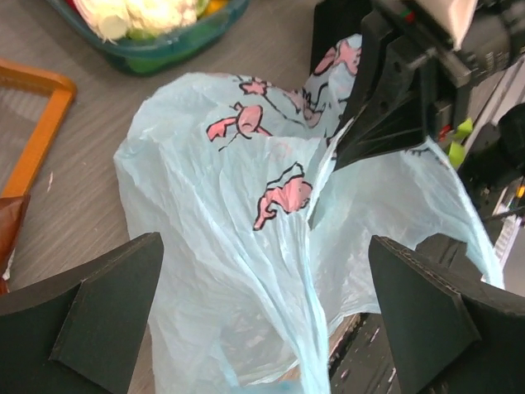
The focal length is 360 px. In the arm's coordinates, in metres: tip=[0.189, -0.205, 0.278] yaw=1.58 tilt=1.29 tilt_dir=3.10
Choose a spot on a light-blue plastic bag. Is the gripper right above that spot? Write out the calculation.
Light-blue plastic bag: at (226, 153)
Spot straight below the gripper: (240, 277)
Offset right in the image ≈ -0.013 m
Offset up in the image ≈ 0.095 m
Image right, in the arm's axes = (cos(yaw), sin(yaw)) = (cos(1.58), sin(1.58)) = (-0.009, 1.000)
Image up, in the arm's axes = (-sin(yaw), cos(yaw)) = (-1.000, -0.009)
Move = offset right * image right + offset up * image up = -0.013 * (-0.009, 1.000) + 0.095 * (-1.000, -0.009) = (-0.095, -0.014) m
New position = tip + move = (0.189, -0.205) + (-0.095, -0.014) = (0.094, -0.219) m
Length of the move = sqrt((-0.095)^2 + (-0.014)^2) = 0.096 m
Lined up (within 0.02 m)? 0.096 >= 0.02, so no
